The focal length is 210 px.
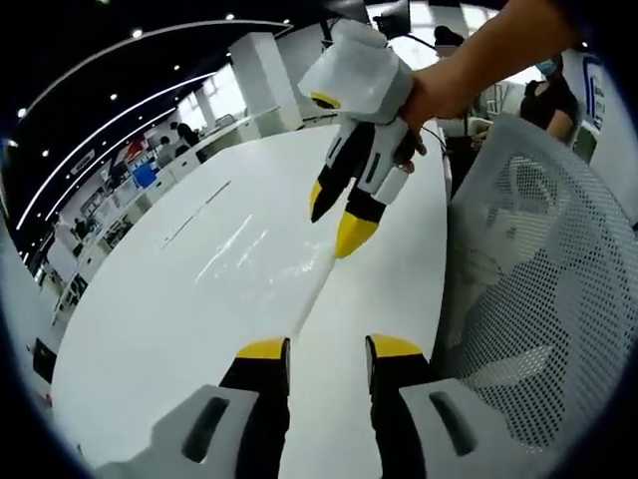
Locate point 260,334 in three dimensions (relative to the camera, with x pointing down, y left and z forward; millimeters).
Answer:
(104, 72, 211)

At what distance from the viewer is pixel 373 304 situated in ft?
0.679

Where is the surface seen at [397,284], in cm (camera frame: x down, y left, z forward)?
(4.7, -7.7, 21.6)

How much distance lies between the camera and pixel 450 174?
1.270 feet

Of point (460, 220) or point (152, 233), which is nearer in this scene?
point (460, 220)

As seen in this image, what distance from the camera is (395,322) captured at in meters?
0.186

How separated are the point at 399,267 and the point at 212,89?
21.259ft

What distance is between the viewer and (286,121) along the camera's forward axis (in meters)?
3.874

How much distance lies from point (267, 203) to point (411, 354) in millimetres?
394

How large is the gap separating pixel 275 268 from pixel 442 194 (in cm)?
28.4

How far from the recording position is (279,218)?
366mm

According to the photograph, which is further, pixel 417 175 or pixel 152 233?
pixel 152 233

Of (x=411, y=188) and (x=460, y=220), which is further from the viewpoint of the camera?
(x=411, y=188)

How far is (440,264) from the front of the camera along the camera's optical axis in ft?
0.713

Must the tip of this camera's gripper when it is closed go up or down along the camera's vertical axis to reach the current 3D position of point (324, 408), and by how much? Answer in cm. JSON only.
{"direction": "down", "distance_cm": 9.5}

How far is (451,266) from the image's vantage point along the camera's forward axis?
22.7cm

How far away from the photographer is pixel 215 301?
26.0cm

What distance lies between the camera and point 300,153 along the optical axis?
599 millimetres

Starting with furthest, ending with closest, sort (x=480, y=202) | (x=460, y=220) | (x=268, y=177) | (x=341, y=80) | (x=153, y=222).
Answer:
(x=153, y=222) → (x=268, y=177) → (x=460, y=220) → (x=480, y=202) → (x=341, y=80)

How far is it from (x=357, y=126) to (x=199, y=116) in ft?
22.159

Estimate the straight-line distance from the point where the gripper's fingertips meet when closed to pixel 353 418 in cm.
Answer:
10.2

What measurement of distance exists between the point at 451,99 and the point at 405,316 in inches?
8.08

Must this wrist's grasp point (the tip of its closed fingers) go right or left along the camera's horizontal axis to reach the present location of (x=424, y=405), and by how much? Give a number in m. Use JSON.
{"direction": "right", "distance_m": 0.033}

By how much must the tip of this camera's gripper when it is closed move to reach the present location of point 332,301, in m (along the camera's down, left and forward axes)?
(0.015, -0.010, 0.098)

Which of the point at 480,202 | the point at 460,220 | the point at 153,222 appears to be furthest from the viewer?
the point at 153,222

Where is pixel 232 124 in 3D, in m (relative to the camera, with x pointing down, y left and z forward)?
(-2.131, 1.695, 3.163)

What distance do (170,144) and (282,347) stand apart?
14.427 ft
